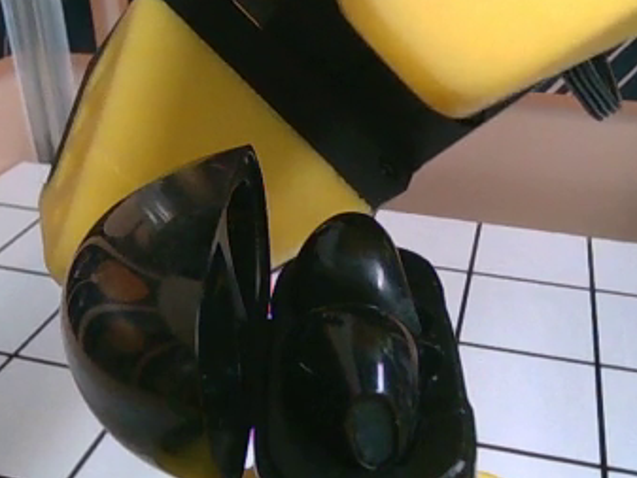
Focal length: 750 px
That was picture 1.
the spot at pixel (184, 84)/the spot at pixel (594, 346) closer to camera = the spot at pixel (184, 84)
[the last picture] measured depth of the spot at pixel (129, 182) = 11.1 centimetres
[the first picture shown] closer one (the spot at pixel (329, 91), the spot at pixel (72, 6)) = the spot at pixel (329, 91)
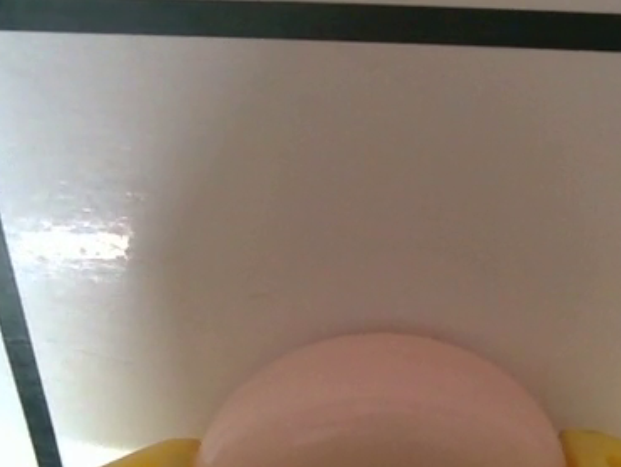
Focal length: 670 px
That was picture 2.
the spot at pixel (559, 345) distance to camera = 8.5 centimetres
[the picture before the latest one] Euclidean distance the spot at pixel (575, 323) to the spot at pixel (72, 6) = 59.7 centimetres
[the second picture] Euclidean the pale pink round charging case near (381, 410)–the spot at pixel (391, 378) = 0.4 centimetres
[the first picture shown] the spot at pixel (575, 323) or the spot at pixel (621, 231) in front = the spot at pixel (575, 323)
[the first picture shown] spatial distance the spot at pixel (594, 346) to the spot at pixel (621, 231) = 23.7 centimetres
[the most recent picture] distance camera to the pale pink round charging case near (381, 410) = 7.5 centimetres
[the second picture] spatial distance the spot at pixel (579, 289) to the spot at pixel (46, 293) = 6.9 centimetres
